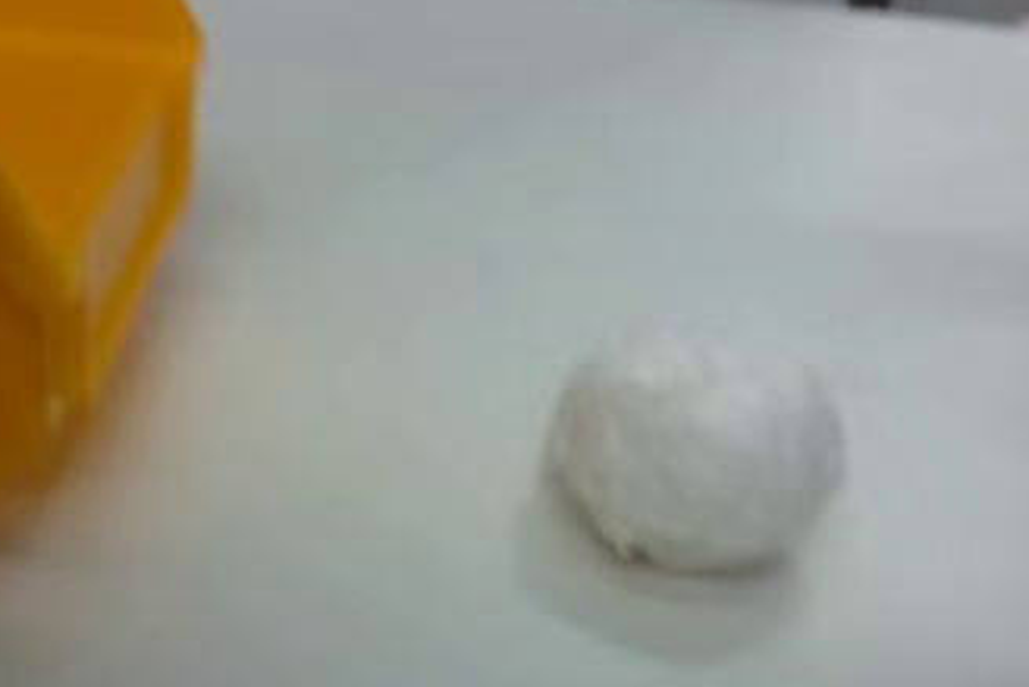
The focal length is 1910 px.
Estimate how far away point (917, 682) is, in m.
0.357
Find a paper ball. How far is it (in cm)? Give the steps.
Pixel: (698, 456)
Edges: (550, 453), (842, 453)
Span in pixels = 842 - 550 = 292 px
Real span ~ 5.6 cm
Depth = focal length * real span / span in pixels = 1910 * 5.6 / 292 = 36.6 cm
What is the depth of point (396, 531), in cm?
39.2
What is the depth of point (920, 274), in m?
0.512
